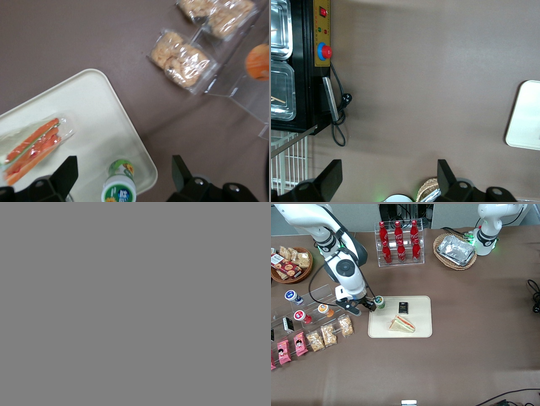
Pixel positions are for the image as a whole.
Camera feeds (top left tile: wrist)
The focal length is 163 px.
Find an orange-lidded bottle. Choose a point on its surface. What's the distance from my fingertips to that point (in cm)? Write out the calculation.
Where the fingertips would meet: at (126, 157), depth ≈ 15.5 cm
Orange-lidded bottle: at (257, 62), depth ≈ 21.1 cm
Ahead = object depth − fingertip depth = 21.1 − 15.5 = 5.6 cm
Right of the fingertips ≈ 16.9 cm
Down from the fingertips ≈ -10.4 cm
Distance = √(ahead² + right² + down²) = √(5.6² + 16.9² + (-10.4)²) = 20.6 cm
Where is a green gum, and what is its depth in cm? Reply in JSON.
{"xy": [119, 185], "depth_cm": 24.6}
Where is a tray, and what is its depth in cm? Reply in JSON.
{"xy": [96, 109], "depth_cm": 32.0}
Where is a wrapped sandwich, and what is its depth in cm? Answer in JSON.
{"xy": [31, 143], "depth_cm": 25.5}
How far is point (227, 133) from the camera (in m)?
0.334
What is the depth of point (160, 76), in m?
0.321
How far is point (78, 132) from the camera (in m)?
0.322
